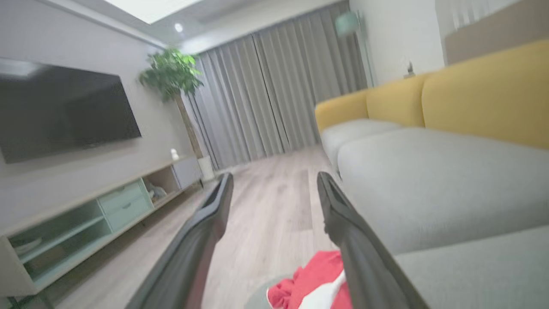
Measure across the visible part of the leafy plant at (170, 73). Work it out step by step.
Real size ≈ 75.7 cm
Opposite edges: (140, 81), (195, 68)
Size in pixels = √((195 - 140)² + (81 - 68)²) = 57 px
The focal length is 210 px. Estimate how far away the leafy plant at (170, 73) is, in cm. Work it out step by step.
Distance from the camera = focal length × real size / size in pixels = 210 × 75.7 / 57 = 278.9 cm
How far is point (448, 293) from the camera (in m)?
0.277
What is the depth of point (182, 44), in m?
3.470
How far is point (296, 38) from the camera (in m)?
3.336
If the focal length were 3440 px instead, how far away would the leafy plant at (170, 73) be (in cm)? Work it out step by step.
Distance from the camera = focal length × real size / size in pixels = 3440 × 75.7 / 57 = 4568.6 cm
